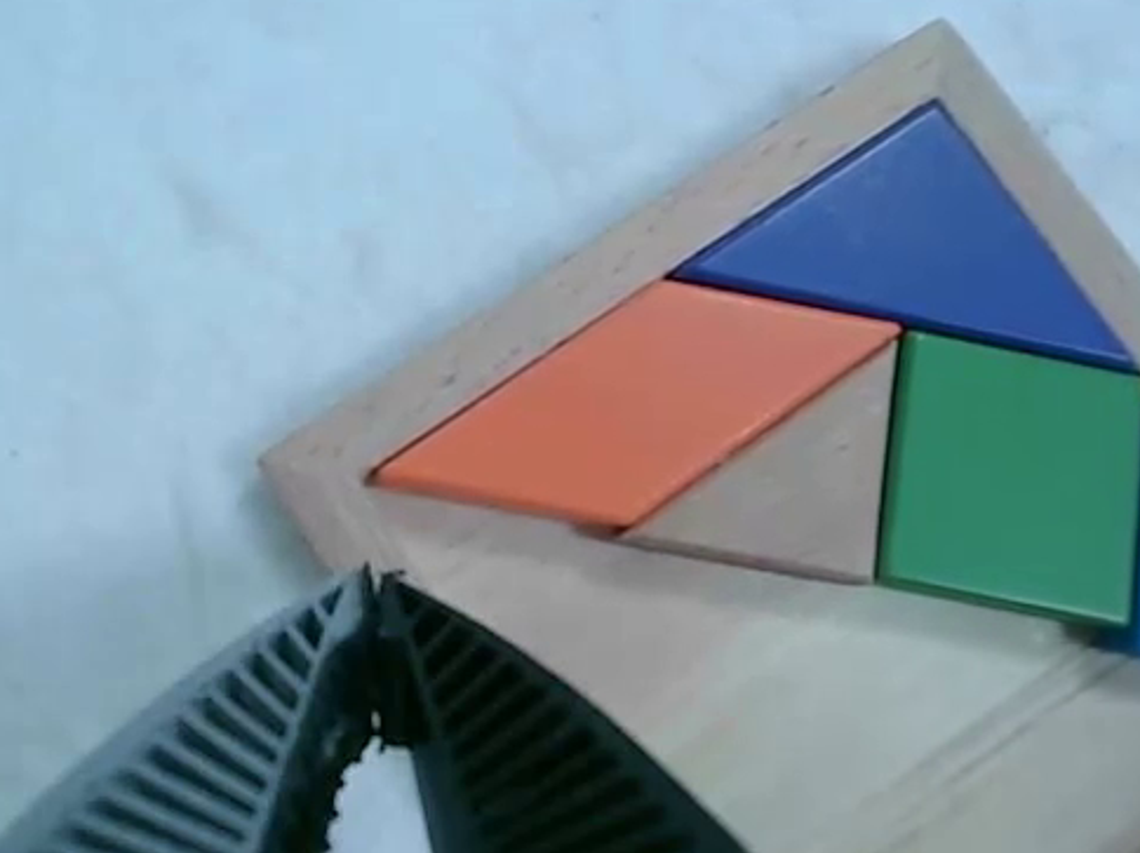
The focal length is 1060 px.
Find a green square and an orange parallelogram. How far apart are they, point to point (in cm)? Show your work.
Green square: at (1016, 468), depth ≈ 14.3 cm
Orange parallelogram: at (640, 405), depth ≈ 14.2 cm
Offset across the image ≈ 5.1 cm
Depth offset = 14.3 - 14.2 = 0.1 cm
Distance = √(offset across the image² + depth offset²) = √(5.1² + 0.1²) = 5.1 cm
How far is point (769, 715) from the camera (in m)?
0.144
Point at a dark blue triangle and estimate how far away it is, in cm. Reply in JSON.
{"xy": [920, 240], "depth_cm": 14.9}
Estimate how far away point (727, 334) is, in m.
0.145
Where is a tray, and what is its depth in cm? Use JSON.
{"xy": [814, 675], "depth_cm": 14.6}
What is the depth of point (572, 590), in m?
0.146
